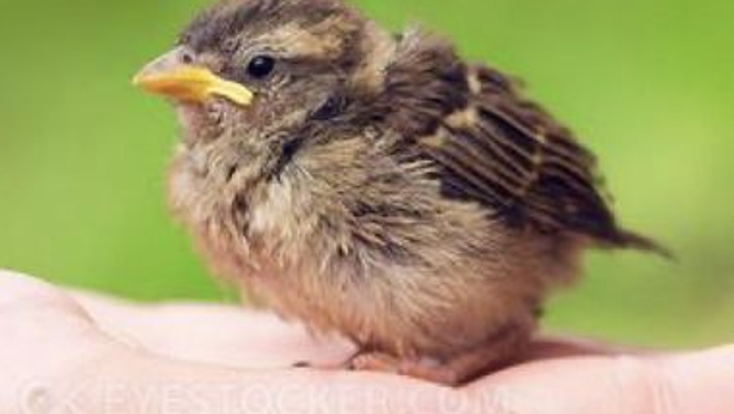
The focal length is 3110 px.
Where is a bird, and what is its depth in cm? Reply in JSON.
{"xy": [377, 182], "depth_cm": 39.8}
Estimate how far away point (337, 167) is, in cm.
39.6
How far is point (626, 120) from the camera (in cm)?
44.6
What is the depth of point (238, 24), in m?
0.39
